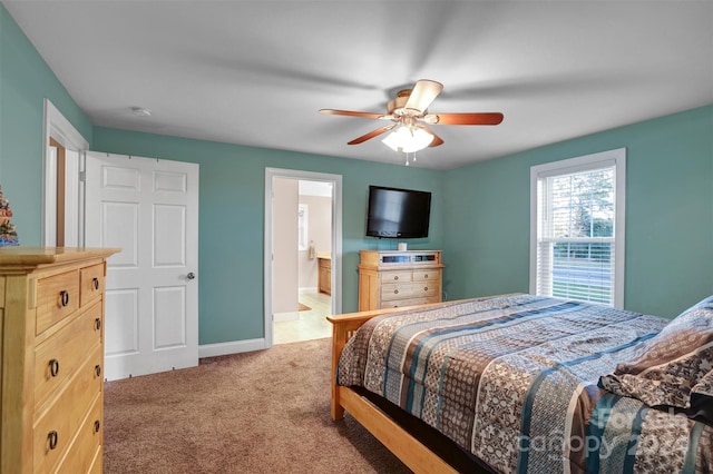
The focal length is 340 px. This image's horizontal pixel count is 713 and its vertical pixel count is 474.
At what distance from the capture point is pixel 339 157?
4438 mm

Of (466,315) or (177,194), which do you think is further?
(177,194)

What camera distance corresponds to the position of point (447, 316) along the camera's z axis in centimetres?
226

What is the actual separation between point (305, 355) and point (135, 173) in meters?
2.50

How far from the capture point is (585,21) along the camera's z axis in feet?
5.49

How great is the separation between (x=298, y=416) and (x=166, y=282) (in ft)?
6.15

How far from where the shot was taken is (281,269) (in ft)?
17.5

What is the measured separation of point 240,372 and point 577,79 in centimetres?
363

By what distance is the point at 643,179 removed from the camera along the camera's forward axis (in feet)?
10.0

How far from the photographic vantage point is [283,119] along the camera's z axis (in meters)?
3.04

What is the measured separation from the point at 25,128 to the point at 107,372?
2190 millimetres

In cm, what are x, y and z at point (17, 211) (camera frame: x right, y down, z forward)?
(-177, -13, 176)

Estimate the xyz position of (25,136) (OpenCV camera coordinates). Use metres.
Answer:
(-1.77, -0.54, 1.80)

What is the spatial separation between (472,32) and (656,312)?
2925 mm

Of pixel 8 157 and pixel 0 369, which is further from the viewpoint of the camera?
pixel 8 157

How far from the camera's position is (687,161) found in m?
2.79

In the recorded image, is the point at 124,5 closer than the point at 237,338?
Yes

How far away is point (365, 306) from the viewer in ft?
14.6

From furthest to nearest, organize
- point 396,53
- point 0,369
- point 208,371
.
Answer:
point 208,371 → point 396,53 → point 0,369

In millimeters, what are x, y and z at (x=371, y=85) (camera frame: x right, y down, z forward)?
(104, -1056, 2342)

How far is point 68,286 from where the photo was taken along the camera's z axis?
101 cm

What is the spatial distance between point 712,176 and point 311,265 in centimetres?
663

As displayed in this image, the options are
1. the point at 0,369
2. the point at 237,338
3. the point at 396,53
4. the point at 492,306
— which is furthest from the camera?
the point at 237,338
